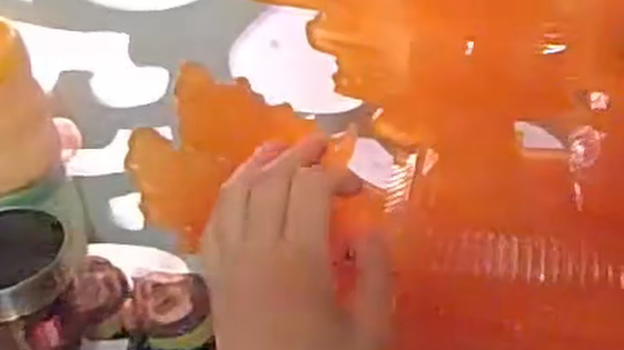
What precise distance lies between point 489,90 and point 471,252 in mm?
140

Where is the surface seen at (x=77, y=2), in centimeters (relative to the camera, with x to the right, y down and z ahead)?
(-17.2, -12.7, 66.2)

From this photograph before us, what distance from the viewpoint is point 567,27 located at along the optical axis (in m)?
0.431

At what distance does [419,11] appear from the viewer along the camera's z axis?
430 mm

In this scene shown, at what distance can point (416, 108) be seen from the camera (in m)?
0.472

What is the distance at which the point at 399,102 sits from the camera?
471mm

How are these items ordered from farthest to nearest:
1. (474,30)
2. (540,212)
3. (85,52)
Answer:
1. (85,52)
2. (540,212)
3. (474,30)

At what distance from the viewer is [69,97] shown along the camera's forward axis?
2.303 ft

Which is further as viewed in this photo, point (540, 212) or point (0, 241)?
point (0, 241)

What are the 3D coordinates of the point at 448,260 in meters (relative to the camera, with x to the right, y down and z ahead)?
(0.092, 0.057, 0.578)

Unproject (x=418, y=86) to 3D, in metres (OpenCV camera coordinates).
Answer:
(0.057, -0.047, 0.459)

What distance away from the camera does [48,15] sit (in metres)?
0.664

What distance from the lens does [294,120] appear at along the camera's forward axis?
582 millimetres

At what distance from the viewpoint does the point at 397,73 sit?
453 millimetres

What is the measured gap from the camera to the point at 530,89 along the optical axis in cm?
46.2

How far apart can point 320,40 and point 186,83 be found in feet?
0.433

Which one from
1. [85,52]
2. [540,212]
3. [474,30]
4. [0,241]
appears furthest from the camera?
[85,52]

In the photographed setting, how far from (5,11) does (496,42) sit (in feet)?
1.279

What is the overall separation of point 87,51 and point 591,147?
1.292 feet

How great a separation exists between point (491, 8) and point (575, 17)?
0.043 m

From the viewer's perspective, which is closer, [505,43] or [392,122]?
[505,43]

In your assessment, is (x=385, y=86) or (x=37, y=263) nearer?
(x=385, y=86)

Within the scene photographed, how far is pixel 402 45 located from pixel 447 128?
0.063 meters
